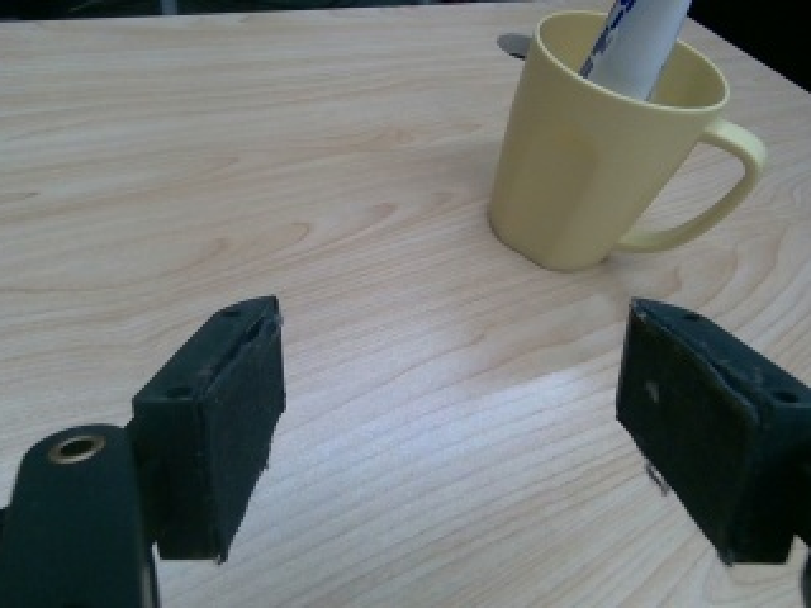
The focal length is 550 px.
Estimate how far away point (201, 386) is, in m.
0.069
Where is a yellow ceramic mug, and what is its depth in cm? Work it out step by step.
Position in the image: (596, 148)
Edge pixels: (510, 121), (747, 192)
Size in pixels = sqrt((747 - 510)^2 + (192 - 121)^2) = 247 px
Real size ≈ 10.8 cm
Depth = focal length * real size / size in pixels = 550 * 10.8 / 247 = 24.0 cm
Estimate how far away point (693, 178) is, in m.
0.376
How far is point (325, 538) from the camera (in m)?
0.187
